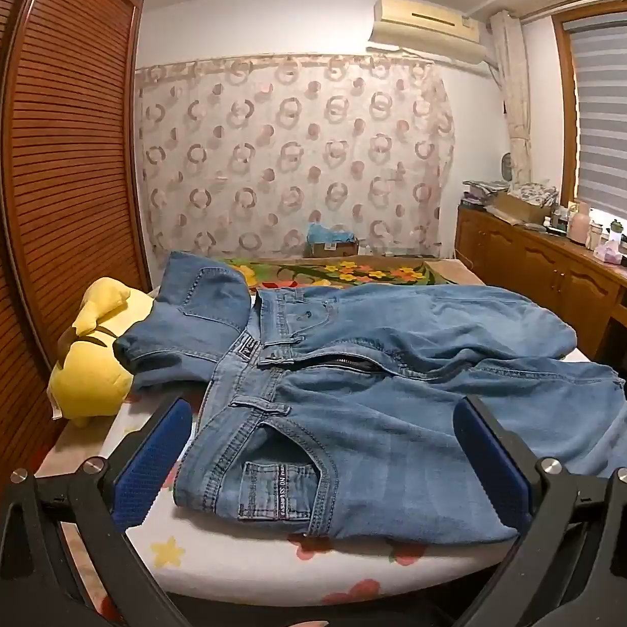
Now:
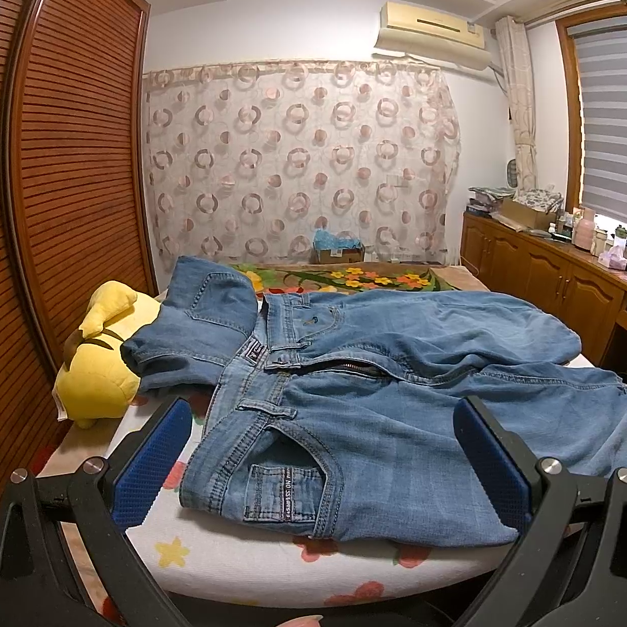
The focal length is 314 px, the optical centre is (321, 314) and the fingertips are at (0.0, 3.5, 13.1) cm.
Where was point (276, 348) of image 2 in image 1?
[269, 344]
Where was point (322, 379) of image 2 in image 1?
[315, 375]
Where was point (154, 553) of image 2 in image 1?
[149, 553]
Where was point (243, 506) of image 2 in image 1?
[238, 504]
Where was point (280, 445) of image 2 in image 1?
[274, 442]
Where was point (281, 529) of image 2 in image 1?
[276, 527]
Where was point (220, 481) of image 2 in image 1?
[214, 479]
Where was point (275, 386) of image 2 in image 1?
[268, 382]
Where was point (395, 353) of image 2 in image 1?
[389, 348]
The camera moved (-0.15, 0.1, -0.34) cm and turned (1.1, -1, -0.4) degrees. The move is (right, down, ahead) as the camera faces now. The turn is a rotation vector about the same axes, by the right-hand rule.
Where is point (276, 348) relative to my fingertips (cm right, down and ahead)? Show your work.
In image 1: (269, 344)
Lens distortion: small
Corrected for the turn = (269, 344) rotated by (-1.1, 1, 0.4) degrees = (274, 350)
Parallax in x = 274 − 276 = -2 px, too small to triangulate
Depth by eye ≈ 38.7 cm
Right of the camera ≈ -5.6 cm
Down from the camera ≈ 4.4 cm
From the fingertips = (right, down, depth) − fingertips = (-5.6, 4.4, 38.7) − (0.0, 3.5, 13.1) = (-5.6, 0.9, 25.6) cm
Between the fingers? no
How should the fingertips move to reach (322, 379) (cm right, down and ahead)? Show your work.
In image 1: (315, 375)
Lens distortion: small
Corrected for the turn = (315, 375) rotated by (-1.1, 1, 0.4) degrees = (320, 381)
Parallax in x = 320 − 322 = -2 px, too small to triangulate
Depth by eye ≈ 30.7 cm
Right of the camera ≈ 0.2 cm
Down from the camera ≈ 6.5 cm
From the fingertips = (right, down, depth) − fingertips = (0.2, 6.5, 30.7) − (0.0, 3.5, 13.1) = (0.2, 3.0, 17.6) cm
Between the fingers? no
